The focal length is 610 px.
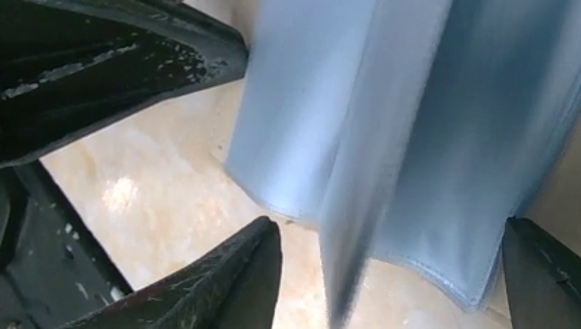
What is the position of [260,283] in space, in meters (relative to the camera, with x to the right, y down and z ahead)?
(-0.006, 0.024, 0.130)

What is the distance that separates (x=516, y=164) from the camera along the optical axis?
143mm

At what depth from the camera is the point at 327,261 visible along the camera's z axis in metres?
0.175

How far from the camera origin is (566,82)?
132 millimetres

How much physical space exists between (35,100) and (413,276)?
0.397 ft

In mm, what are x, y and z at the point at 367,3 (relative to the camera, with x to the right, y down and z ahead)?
(22, -45, 168)

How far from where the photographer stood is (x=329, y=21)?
0.583 ft

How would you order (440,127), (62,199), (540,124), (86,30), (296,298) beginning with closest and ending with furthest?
1. (540,124)
2. (440,127)
3. (86,30)
4. (296,298)
5. (62,199)

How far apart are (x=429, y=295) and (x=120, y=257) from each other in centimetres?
16.0

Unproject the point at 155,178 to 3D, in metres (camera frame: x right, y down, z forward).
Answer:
(-0.052, 0.005, 0.262)

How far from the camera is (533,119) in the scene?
139mm

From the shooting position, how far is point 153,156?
0.261 m

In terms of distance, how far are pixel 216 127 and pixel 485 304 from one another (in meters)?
0.118

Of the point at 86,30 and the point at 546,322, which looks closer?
the point at 546,322

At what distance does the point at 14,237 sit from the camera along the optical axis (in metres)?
0.346

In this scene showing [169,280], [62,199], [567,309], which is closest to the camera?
[567,309]

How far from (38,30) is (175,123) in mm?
77

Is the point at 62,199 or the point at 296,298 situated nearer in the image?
the point at 296,298

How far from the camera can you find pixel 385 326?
0.186 meters

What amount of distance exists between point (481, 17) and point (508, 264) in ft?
0.200

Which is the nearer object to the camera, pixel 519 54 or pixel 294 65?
pixel 519 54

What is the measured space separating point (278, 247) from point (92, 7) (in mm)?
80

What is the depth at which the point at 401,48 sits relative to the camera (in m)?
0.139
